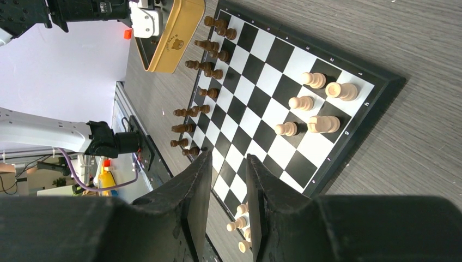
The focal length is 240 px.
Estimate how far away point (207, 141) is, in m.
0.405
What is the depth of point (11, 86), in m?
0.711
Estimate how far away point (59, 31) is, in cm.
69.1
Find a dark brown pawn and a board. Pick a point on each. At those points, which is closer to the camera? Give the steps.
Dark brown pawn: pixel (223, 32), depth ≈ 32.4 cm
Board: pixel (274, 53), depth ≈ 28.4 cm
Comparison: 28.4 < 32.4
Closer to the camera: board
